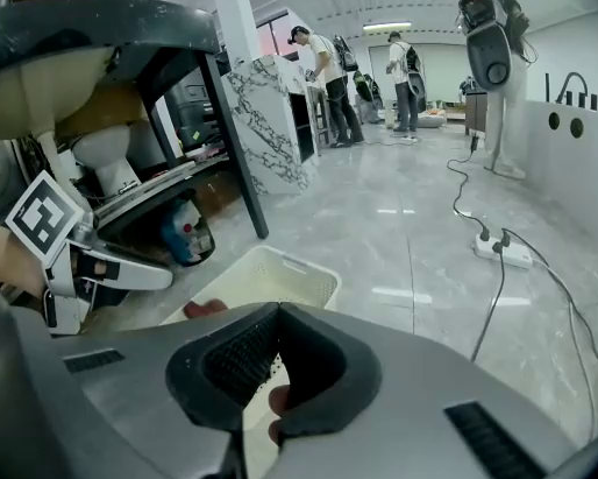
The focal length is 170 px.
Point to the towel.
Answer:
(207, 307)

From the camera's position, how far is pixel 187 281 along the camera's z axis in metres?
0.601

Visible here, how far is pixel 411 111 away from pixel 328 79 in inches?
73.90

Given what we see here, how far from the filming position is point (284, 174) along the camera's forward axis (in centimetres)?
102.7

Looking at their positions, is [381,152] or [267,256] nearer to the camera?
[267,256]

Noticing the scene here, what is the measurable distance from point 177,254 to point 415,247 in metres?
0.913

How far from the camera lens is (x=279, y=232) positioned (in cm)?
77.5

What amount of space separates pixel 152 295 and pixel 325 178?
122.3 cm

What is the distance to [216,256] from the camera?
701 mm

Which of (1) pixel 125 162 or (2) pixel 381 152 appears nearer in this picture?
(1) pixel 125 162

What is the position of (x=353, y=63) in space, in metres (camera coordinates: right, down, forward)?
(0.664, -1.892, 1.367)

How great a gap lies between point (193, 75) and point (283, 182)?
3.790 ft

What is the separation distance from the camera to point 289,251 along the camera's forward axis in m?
0.663

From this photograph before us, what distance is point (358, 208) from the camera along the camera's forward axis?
0.836 metres

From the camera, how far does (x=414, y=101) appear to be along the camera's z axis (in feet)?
7.430

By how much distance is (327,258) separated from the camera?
60.8 cm

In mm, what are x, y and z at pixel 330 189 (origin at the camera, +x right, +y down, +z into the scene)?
(202, -306, 1061)

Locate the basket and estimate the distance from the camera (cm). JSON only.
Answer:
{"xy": [285, 272], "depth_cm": 46.9}

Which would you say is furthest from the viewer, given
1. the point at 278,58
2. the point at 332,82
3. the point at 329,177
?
the point at 332,82
